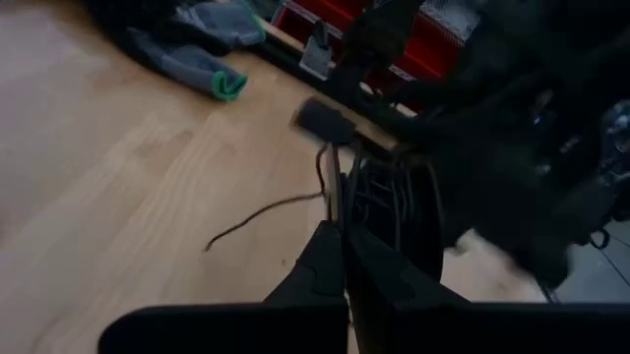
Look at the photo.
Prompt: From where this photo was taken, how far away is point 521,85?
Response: 16.0 cm.

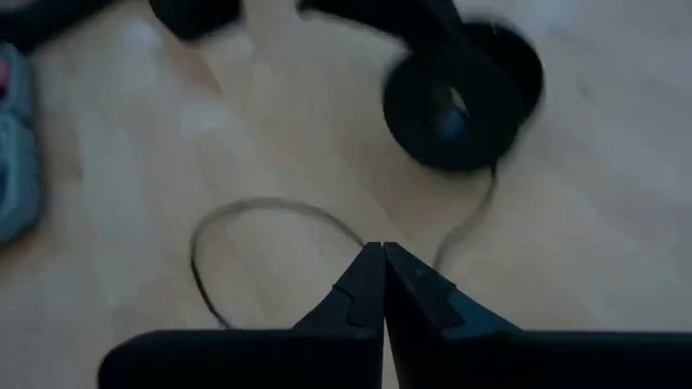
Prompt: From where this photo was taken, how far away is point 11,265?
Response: 25.0 cm.

